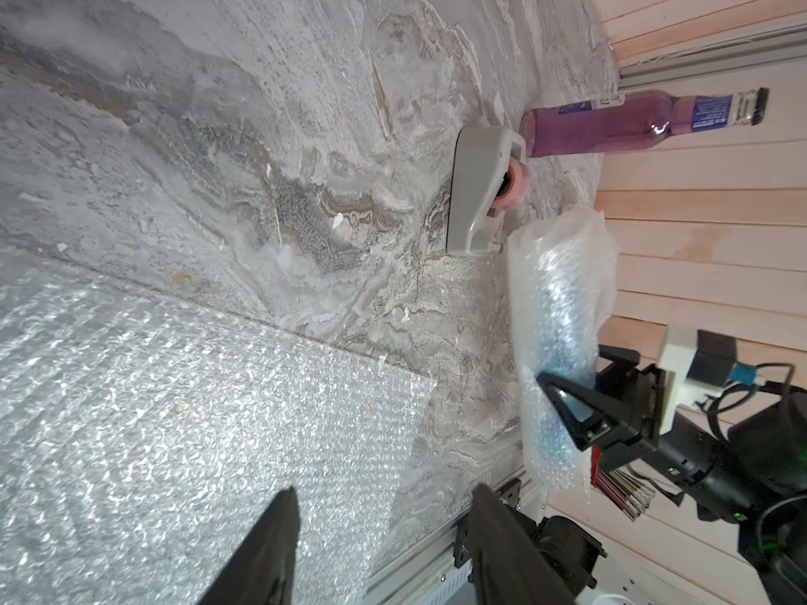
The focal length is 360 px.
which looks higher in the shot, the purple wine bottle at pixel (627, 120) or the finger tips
The purple wine bottle at pixel (627, 120).
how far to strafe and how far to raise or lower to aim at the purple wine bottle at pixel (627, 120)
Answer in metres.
Right: 0.250 m and up: 0.072 m.
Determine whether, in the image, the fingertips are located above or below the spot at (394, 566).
Above.
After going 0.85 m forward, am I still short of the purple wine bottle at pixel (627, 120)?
No.
